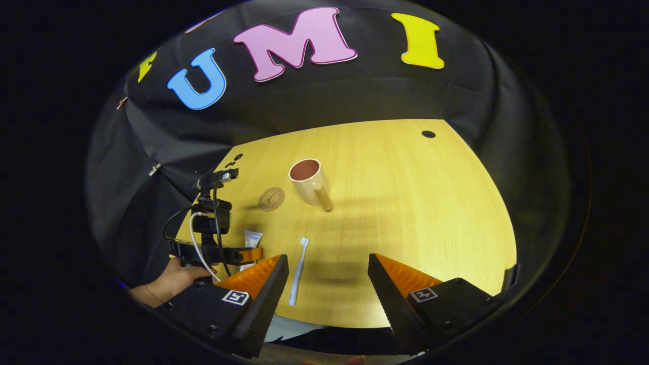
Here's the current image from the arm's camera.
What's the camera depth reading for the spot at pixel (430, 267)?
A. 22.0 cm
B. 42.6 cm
A. 22.0 cm
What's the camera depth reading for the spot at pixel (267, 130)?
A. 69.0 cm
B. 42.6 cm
A. 69.0 cm
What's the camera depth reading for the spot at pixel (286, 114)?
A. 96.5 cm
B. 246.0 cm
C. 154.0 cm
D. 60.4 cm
D. 60.4 cm
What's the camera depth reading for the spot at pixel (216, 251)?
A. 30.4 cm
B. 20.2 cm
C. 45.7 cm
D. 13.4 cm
B. 20.2 cm
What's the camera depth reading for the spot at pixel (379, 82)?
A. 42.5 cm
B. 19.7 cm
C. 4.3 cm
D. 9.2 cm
A. 42.5 cm
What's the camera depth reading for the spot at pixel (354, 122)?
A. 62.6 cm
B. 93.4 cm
A. 62.6 cm
